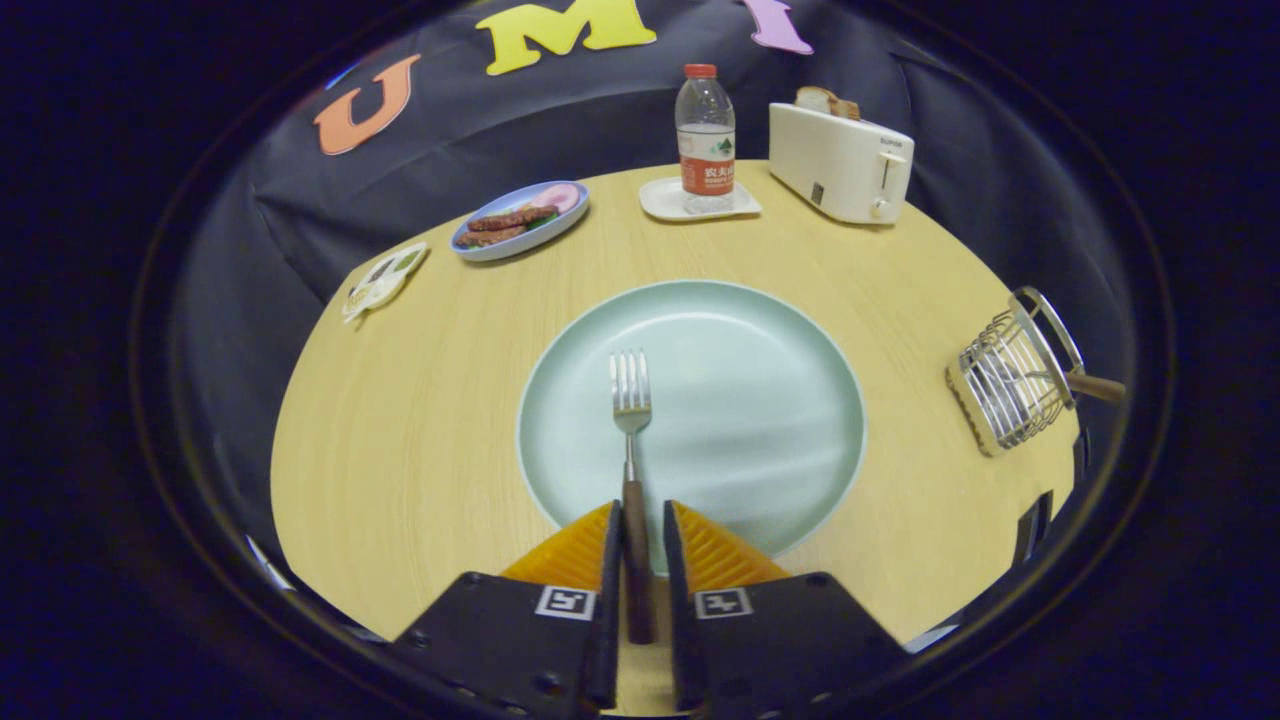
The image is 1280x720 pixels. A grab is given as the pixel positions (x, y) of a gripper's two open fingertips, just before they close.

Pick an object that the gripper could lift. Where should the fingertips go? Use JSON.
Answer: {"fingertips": [[602, 455], [664, 460]]}

